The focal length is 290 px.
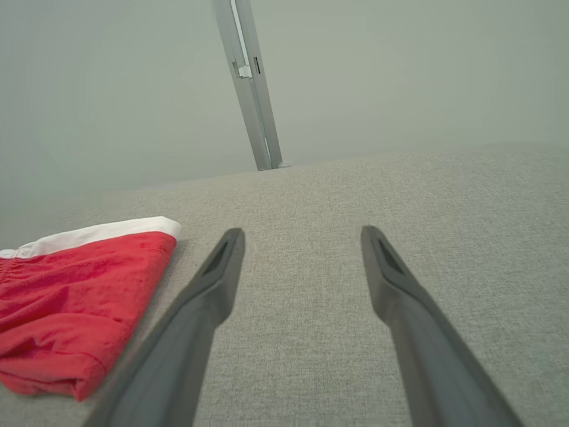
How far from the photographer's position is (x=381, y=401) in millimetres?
161

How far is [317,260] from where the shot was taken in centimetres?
25.5

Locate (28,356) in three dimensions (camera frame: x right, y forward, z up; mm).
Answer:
(-176, 198, -98)

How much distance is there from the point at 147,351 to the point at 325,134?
716 mm

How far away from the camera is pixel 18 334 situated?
0.20 meters

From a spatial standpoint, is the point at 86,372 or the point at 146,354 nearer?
the point at 146,354

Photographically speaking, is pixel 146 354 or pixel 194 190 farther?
pixel 194 190

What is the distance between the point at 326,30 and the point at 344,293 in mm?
588

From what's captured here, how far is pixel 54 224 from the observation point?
430 millimetres

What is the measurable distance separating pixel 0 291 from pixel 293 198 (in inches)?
11.00

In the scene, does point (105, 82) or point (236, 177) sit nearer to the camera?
point (236, 177)

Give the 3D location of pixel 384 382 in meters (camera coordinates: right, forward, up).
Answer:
(0.059, 0.168, -0.099)

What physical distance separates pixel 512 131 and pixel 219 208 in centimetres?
70.7

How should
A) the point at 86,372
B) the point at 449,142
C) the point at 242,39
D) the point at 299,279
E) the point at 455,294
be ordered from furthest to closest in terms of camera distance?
the point at 449,142 → the point at 242,39 → the point at 299,279 → the point at 455,294 → the point at 86,372

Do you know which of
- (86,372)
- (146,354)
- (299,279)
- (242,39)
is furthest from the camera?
(242,39)

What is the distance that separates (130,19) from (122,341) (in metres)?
0.70

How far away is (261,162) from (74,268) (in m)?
0.58

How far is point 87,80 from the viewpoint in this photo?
707 millimetres

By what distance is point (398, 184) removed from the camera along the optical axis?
0.34 metres

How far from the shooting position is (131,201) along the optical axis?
17.42 inches

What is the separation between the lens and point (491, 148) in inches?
15.74

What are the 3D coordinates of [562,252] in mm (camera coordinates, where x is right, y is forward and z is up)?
(218, 217, -31)

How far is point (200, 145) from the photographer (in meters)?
0.77
